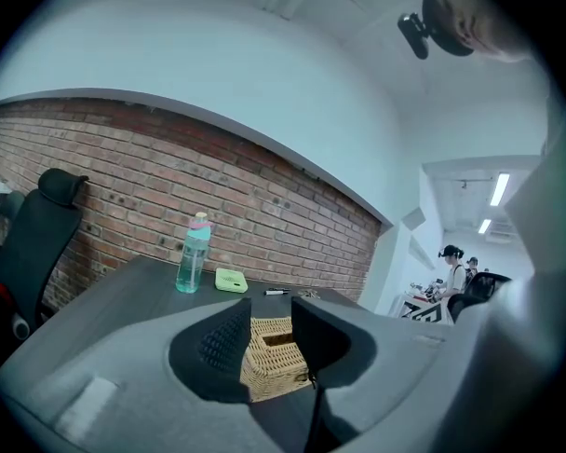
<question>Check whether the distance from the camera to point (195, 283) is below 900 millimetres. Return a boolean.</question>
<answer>True</answer>
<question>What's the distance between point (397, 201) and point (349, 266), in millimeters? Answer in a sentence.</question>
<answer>The direct distance between point (397, 201) and point (349, 266) works out to 793 millimetres.</answer>
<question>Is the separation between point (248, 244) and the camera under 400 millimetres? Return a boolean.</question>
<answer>False</answer>
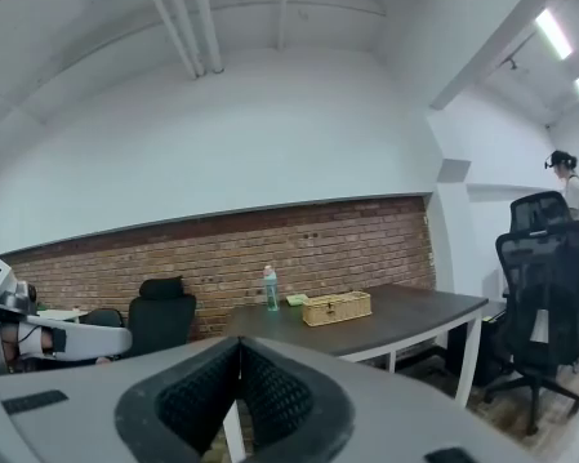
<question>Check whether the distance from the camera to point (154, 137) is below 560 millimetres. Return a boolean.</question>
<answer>False</answer>
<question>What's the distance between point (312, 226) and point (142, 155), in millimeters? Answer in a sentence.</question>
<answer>The direct distance between point (312, 226) and point (142, 155) works out to 1454 millimetres.</answer>
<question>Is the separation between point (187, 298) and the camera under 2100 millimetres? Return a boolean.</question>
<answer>True</answer>
